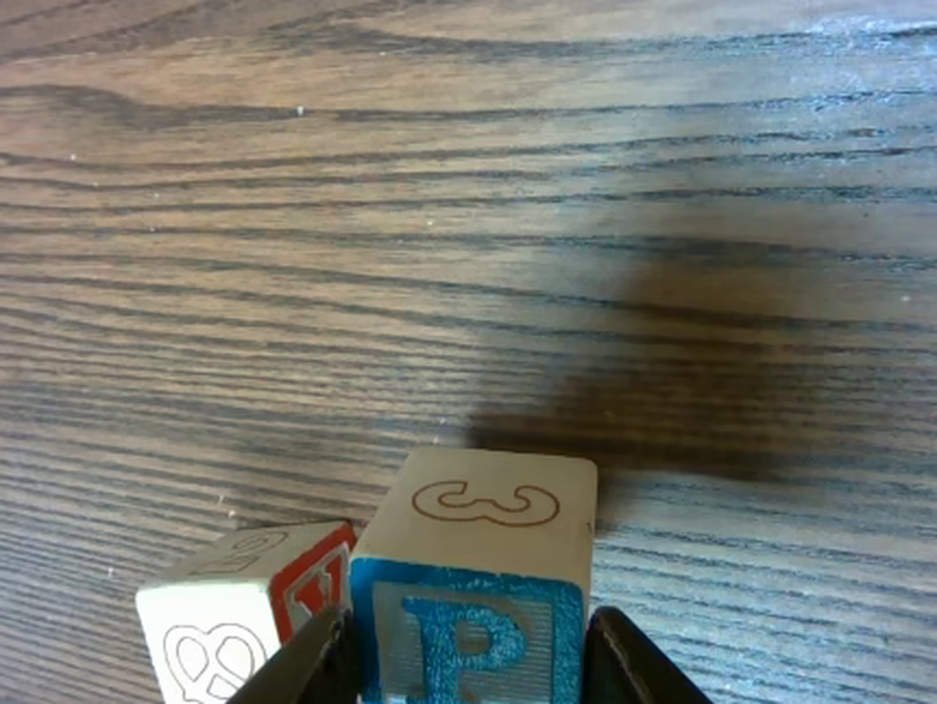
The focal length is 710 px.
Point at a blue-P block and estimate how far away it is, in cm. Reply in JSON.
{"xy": [471, 630], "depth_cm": 9.0}
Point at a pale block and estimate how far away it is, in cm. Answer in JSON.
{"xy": [229, 602], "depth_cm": 12.1}
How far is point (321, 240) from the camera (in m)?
0.14
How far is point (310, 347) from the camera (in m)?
0.14
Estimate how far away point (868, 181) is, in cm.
10.3
